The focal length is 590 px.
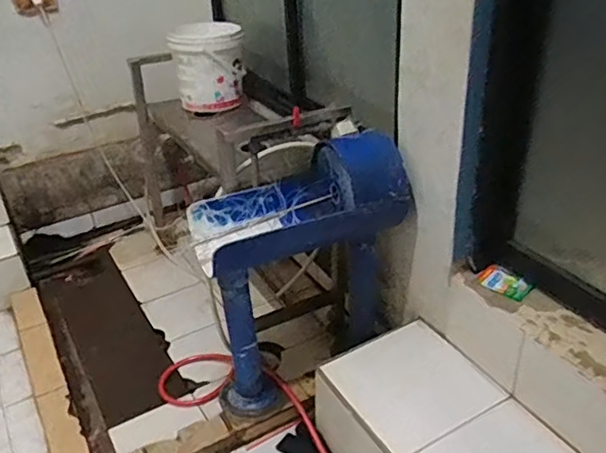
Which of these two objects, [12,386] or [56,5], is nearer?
[12,386]

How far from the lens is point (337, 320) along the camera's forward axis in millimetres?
2214

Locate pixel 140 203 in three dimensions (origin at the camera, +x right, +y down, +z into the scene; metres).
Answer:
(-0.779, -0.109, 2.821)

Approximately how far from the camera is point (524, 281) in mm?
1667

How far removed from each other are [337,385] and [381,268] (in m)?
0.406

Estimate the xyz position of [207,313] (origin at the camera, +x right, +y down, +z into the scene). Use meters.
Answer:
(-0.363, 0.330, 2.228)

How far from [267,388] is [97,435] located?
1.835 ft

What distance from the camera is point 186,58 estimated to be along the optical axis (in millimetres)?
2308

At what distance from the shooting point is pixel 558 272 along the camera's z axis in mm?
1608

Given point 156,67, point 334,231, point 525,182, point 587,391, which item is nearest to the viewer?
point 587,391

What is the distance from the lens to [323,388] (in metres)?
1.734

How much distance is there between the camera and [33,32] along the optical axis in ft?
8.085

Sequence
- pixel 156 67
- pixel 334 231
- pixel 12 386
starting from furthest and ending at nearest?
pixel 156 67
pixel 12 386
pixel 334 231

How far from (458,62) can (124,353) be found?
1.686 metres

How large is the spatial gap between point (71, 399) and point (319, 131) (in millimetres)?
1181

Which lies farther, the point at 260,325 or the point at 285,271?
the point at 285,271

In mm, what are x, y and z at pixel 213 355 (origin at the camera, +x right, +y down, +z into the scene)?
(-320, 462, 2105)

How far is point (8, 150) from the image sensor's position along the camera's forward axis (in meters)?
2.631

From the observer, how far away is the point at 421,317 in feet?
6.257

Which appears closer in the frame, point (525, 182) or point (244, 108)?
point (525, 182)

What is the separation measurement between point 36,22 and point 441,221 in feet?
6.174

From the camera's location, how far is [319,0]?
1.914 m

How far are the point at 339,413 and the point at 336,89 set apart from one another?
1058 mm
